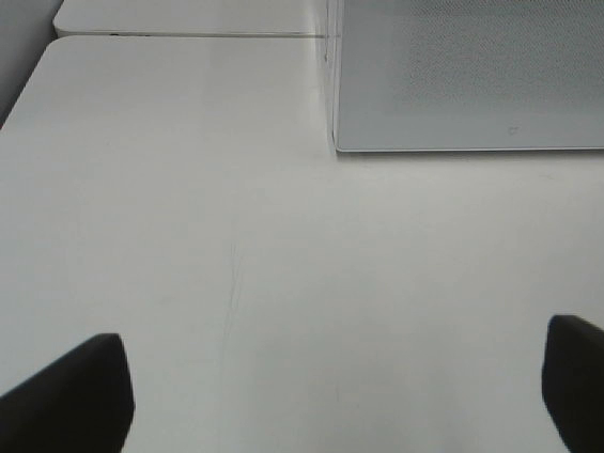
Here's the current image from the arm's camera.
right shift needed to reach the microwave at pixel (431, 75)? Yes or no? Yes.
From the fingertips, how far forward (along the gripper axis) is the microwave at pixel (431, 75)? Approximately 15.7 in.
